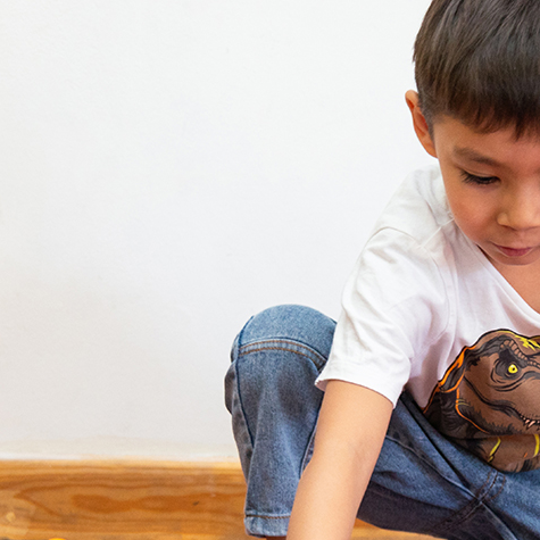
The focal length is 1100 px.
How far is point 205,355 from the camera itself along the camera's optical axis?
4.40 ft

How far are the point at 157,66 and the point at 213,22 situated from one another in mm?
83

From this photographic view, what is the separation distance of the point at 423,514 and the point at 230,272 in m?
0.45

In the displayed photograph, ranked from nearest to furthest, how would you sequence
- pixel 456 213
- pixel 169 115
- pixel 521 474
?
pixel 456 213 < pixel 521 474 < pixel 169 115

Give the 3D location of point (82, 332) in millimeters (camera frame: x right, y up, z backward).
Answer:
(-224, -76, -1344)

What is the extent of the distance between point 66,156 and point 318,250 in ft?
1.03

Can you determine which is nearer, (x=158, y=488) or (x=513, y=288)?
(x=513, y=288)

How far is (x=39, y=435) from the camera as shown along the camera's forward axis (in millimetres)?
1353

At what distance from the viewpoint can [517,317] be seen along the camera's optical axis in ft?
2.98

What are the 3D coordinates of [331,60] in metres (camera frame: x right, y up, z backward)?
(0.07, 0.24, -1.32)

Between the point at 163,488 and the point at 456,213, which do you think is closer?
the point at 456,213

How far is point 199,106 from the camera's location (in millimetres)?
1326

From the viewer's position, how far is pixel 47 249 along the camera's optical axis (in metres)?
1.34

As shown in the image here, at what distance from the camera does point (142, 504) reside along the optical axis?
1.33 metres

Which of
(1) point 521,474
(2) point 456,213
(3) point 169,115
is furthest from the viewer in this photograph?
(3) point 169,115

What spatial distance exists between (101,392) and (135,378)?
0.04 meters

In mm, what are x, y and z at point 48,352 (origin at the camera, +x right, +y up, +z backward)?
(-265, -101, -1347)

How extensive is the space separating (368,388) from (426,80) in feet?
0.77

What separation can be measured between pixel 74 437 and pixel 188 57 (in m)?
0.47

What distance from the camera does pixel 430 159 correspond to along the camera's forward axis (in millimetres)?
1345

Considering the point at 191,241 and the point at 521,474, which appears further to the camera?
the point at 191,241

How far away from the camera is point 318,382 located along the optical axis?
81 cm

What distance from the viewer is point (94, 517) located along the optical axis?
1335 millimetres
